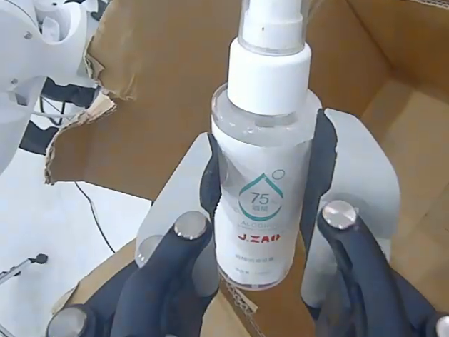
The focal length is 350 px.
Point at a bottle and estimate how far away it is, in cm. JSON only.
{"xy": [264, 113], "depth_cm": 11.0}
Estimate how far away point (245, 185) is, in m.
0.12
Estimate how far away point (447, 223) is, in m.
0.30
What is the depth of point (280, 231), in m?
0.13
